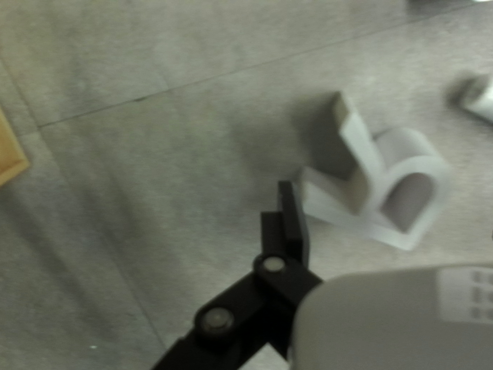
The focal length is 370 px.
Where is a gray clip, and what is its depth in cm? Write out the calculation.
Location: (412, 147)
Opposite edges: (351, 230), (400, 127)
Size in pixels = sqrt((400 - 351)**2 + (230 - 127)**2) = 114 px
Physical size ~ 6.1 cm
Distance = focal length * physical size / size in pixels = 370 * 6.1 / 114 = 19.8 cm
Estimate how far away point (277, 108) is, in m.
0.197
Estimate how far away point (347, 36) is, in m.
0.178
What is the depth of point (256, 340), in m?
0.103
